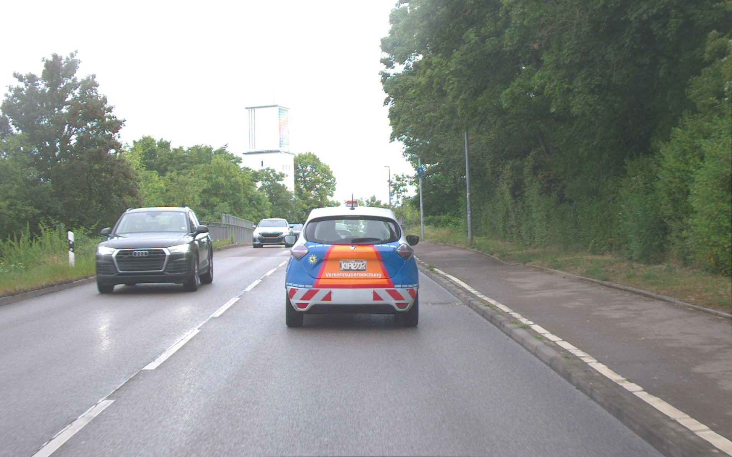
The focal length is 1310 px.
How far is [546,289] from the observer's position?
73.9 ft

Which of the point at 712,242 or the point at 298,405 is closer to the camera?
the point at 298,405

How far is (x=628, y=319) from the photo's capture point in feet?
52.4

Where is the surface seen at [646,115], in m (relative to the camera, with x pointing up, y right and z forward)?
(2.67, 6.99, 32.28)

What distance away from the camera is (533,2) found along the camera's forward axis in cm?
2665

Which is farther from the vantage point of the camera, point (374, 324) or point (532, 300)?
point (532, 300)

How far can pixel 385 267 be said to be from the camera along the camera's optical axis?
15767mm

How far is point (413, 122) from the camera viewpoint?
60.8 m

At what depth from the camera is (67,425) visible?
361 inches

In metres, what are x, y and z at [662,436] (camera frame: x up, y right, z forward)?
(-1.34, 1.90, 8.28)

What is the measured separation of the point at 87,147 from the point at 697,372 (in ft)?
102

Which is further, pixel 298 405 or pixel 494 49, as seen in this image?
pixel 494 49

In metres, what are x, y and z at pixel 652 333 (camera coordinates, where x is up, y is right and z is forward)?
(-1.19, 3.16, 14.28)

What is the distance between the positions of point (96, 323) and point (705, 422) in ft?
35.7

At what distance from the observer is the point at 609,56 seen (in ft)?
87.0

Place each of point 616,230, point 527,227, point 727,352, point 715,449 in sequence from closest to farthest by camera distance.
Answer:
point 715,449
point 727,352
point 616,230
point 527,227

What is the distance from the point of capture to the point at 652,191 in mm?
27500

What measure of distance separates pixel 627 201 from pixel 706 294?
13645mm

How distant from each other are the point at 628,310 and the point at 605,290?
4447mm

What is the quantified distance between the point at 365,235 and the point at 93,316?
16.6 feet

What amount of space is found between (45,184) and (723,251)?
81.8 feet

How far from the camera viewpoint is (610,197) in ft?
110

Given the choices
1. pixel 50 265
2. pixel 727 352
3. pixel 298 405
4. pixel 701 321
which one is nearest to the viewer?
pixel 298 405
